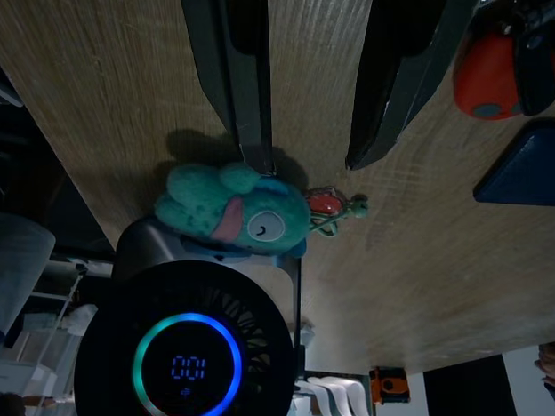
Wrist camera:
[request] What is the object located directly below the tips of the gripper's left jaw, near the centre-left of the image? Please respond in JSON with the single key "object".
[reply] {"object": "plush toy"}
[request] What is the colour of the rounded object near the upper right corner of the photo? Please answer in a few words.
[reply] Red, with a grey circle
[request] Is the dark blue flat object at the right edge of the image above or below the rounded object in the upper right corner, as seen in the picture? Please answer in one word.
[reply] Below
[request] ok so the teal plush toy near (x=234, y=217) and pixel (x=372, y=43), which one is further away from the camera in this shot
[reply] teal plush toy near (x=234, y=217)
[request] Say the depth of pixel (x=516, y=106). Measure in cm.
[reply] 16.7
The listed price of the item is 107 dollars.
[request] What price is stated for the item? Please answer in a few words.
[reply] 107 dollars
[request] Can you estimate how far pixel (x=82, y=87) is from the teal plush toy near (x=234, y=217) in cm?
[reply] 11.0
